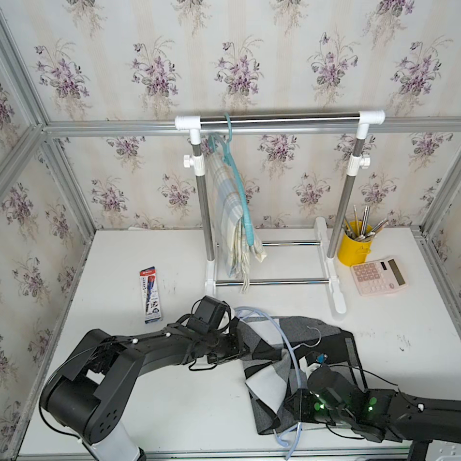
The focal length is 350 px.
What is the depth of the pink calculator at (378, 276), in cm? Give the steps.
Edges: (355, 281), (402, 272)
Actual size ≈ 14.2 cm
Apparent size = √((402 - 355)² + (281 - 272)²) = 48 px
Distance from the camera = focal length × actual size / apparent size = 350 × 14.2 / 48 = 103.5 cm
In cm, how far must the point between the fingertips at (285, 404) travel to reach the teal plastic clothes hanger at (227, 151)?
60.2
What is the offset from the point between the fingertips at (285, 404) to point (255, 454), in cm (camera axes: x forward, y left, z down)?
-2.5, 7.1, 10.5
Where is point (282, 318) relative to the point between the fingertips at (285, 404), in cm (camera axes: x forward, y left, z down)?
16.0, -0.8, -17.8
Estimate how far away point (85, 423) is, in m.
0.45
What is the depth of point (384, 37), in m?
0.84
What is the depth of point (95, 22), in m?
0.80
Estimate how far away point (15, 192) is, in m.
0.88
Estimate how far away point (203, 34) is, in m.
0.83
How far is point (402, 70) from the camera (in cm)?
89.4
